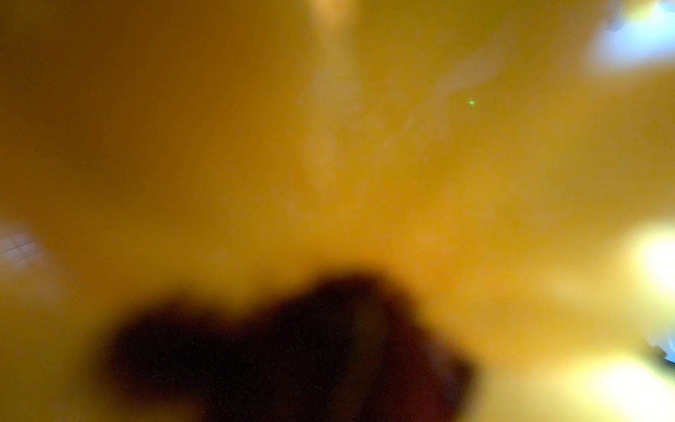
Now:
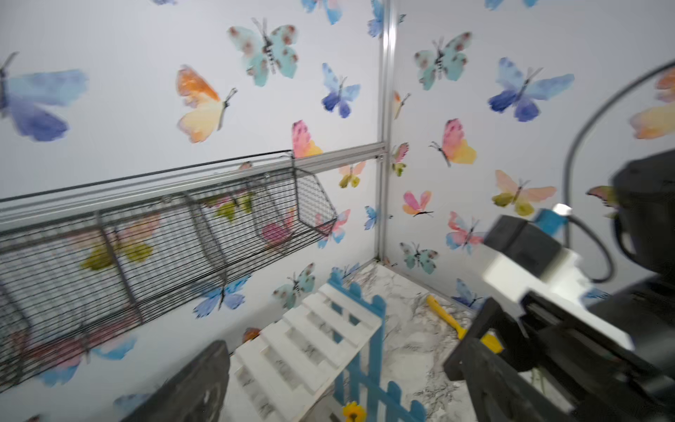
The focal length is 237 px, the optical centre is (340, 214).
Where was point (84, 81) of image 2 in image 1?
out of view
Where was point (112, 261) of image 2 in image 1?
out of view
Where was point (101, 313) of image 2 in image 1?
out of view
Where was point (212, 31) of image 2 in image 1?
out of view
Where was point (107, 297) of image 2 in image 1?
out of view
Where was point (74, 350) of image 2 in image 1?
out of view
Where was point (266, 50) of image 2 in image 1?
out of view
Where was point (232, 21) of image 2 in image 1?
out of view
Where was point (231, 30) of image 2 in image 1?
out of view
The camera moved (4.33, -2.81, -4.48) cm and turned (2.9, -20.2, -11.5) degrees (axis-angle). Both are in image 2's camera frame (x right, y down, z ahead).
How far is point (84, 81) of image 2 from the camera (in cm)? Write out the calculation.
Match in image 1: out of view, so can't triangulate
Estimated depth ≈ 31.9 cm
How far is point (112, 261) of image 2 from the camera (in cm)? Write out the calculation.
Match in image 1: out of view, so can't triangulate
Estimated depth ≈ 38.9 cm
